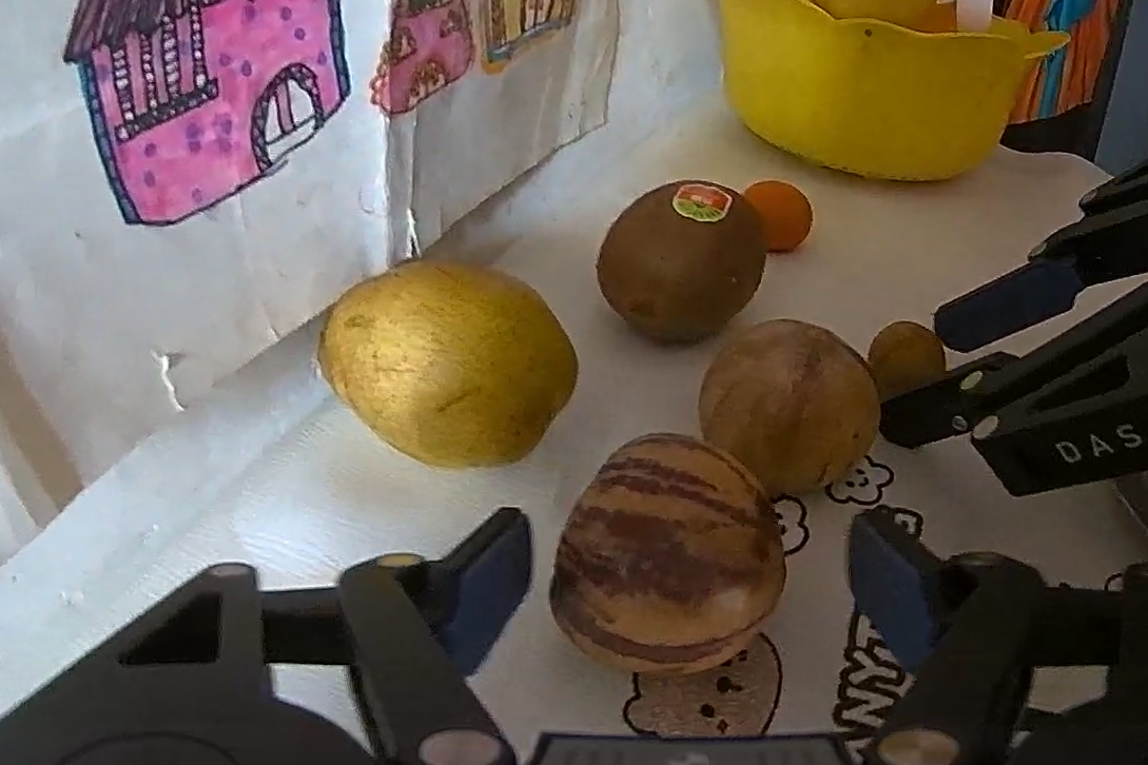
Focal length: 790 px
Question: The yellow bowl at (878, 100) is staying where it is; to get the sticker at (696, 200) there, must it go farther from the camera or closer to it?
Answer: farther

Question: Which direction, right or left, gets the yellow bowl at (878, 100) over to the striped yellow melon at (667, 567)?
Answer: left

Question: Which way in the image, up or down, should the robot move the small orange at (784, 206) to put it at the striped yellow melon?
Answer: down

